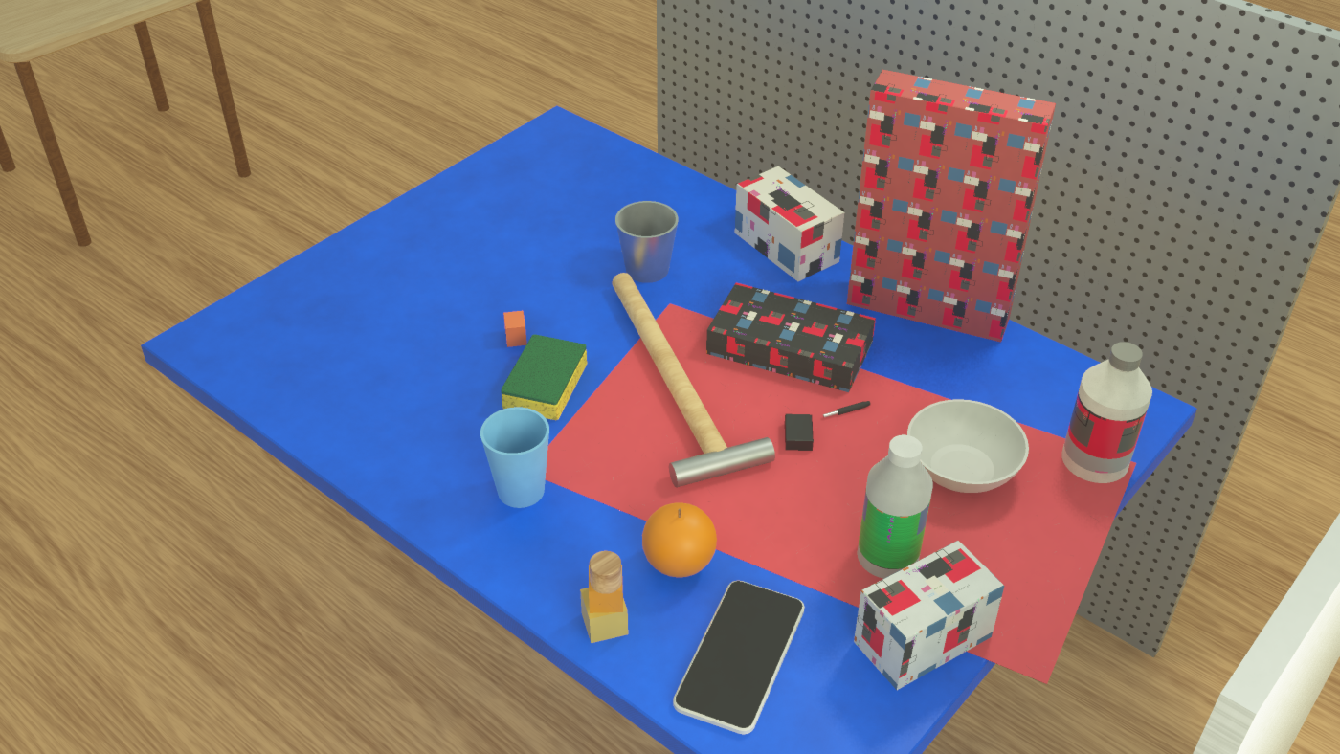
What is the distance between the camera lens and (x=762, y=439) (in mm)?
1465

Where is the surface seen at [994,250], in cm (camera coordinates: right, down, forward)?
(36.3, -14.1, 154.4)

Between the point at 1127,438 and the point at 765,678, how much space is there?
0.46m

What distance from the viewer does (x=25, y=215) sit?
2.99 meters

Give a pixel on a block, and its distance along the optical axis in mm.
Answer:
[798, 432], 1486 mm

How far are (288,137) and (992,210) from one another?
2.15m

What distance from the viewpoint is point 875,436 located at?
1505mm

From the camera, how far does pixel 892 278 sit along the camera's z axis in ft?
5.33

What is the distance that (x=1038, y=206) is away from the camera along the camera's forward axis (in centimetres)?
183.4

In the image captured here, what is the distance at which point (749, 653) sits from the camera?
1.28 metres

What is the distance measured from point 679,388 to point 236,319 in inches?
21.56

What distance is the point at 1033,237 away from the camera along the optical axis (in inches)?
73.50

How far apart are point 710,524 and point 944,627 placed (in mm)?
244

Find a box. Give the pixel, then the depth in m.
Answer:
(791, 337), 1.569 m

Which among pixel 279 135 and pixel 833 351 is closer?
pixel 833 351

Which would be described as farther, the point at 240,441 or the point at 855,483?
the point at 240,441

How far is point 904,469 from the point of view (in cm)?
127.8

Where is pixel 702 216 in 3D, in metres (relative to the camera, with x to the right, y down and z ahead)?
(0.042, -0.209, 1.808)

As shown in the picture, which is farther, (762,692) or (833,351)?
(833,351)
